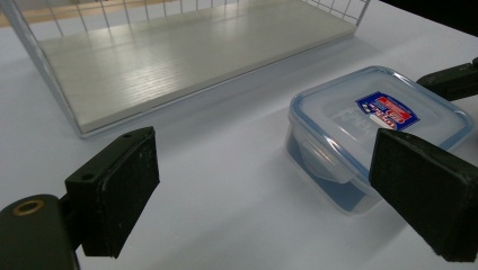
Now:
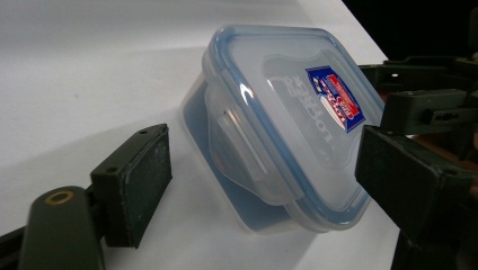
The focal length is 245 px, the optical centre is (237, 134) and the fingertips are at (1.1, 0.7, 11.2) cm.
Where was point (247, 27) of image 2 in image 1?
[310, 90]
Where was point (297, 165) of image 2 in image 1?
[351, 156]
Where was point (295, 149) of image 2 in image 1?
[350, 148]
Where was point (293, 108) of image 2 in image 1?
[348, 127]
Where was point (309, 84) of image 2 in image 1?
[359, 110]
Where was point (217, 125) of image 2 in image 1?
[304, 148]
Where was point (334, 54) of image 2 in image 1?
[385, 80]
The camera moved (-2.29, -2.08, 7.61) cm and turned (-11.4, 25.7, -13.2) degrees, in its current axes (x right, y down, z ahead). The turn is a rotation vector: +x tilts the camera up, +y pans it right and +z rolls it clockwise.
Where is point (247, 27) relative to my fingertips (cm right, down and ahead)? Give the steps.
Match in image 1: (310, 90)
Lens distortion: small
With the camera's turn undone = (310, 90) rotated by (11.4, -25.7, 13.2) degrees = (213, 45)
Shift in x = 213 - 247 = -34 px
Pixels from centre = 213 - 237 = -24 px
Depth = (focal length × move right - pixels from centre × move ahead) / shift = (245 × (-2.29) - (-24) × 7.61) / (-34) = (-561.05 - (-182.64)) / (-34) = -378.41 / (-34) = 11.1 cm
Right of the camera = (x - centre x) × depth / focal length = (247 - 237) × 11.1 / 245 = 0.5 cm
Down from the camera = (y - centre y) × depth / focal length = (27 - 134) × 11.1 / 245 = -4.8 cm
From the fingertips = (right, down, depth) - fingertips = (0.5, -4.8, 11.1) - (1.1, 0.7, 11.2) = (-0.6, -5.5, -0.1) cm
If I closed now, would that point be between the fingertips? no
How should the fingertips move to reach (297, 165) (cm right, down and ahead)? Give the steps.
Match in image 1: (351, 156)
Lens distortion: small
With the camera's turn undone = (351, 156) rotated by (11.4, -25.7, 13.2) degrees = (232, 118)
Shift in x = 232 - 297 = -65 px
Pixels from centre = 232 - 237 = -5 px
Depth = (focal length × move right - pixels from centre × move ahead) / shift = (245 × (-2.29) - (-5) × 7.61) / (-65) = (-561.05 - (-38.05)) / (-65) = -523 / (-65) = 8.0 cm
Right of the camera = (x - centre x) × depth / focal length = (297 - 237) × 8.0 / 245 = 2.0 cm
Down from the camera = (y - centre y) × depth / focal length = (165 - 134) × 8.0 / 245 = 1.0 cm
From the fingertips = (right, down, depth) - fingertips = (2.0, 1.0, 8.0) - (1.1, 0.7, 11.2) = (0.9, 0.3, -3.2) cm
If I closed now, would that point be between the fingertips? maybe
